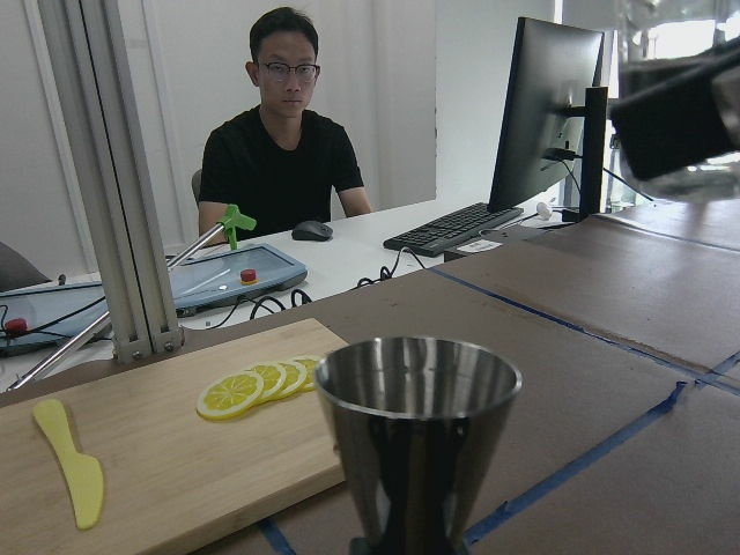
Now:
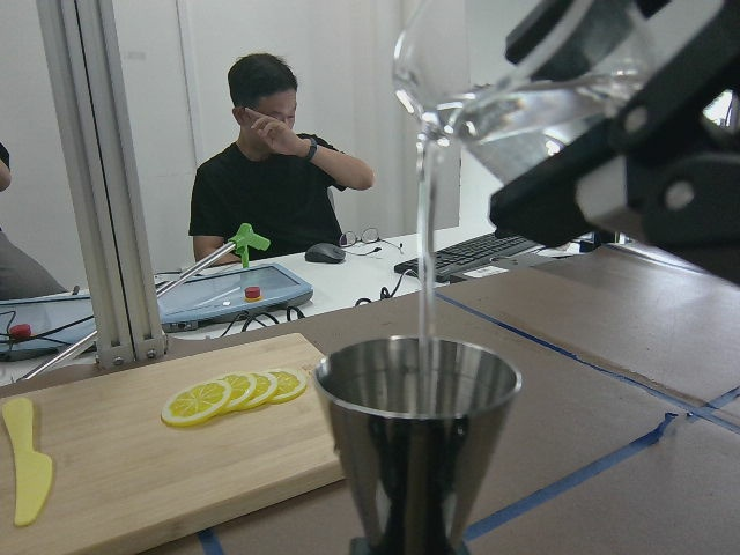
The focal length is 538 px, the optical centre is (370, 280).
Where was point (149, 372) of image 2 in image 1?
[172, 366]
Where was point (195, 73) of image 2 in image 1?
[161, 45]
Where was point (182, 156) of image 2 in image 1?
[152, 132]
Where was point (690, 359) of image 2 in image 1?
[689, 327]
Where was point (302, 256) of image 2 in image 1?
[289, 234]
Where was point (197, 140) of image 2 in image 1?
[165, 114]
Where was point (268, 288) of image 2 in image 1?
[262, 270]
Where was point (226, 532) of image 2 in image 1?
[283, 520]
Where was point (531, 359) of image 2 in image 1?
[540, 334]
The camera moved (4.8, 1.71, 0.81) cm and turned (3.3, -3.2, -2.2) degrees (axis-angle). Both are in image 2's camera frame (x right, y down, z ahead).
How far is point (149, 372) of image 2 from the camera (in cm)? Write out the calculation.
Same point in image 1: (172, 366)
Lens distortion: small
Without the rotation = (172, 366) rotated by (-3.3, 3.2, 2.2) degrees = (200, 389)
Shift in x = 200 − 149 = 51 px
Pixels from centre = 200 − 370 = -170 px
Depth = (focal length × move right − pixels from centre × move ahead) ÷ shift = (538 × 4.8 − (-170) × 0.81) ÷ 51 = (2582.4 − (-137.7)) ÷ 51 = 2720.1 ÷ 51 = 53.3 cm
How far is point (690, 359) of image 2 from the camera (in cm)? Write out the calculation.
Same point in image 1: (689, 327)
Lens distortion: small
Without the rotation = (689, 327) rotated by (-3.3, 3.2, 2.2) degrees = (731, 374)
Shift in x = 731 − 690 = 41 px
Pixels from centre = 731 − 370 = 361 px
Depth = (focal length × move right − pixels from centre × move ahead) ÷ shift = (538 × 4.8 − 361 × 0.81) ÷ 41 = (2582.4 − 292.41) ÷ 41 = 2289.99 ÷ 41 = 55.9 cm
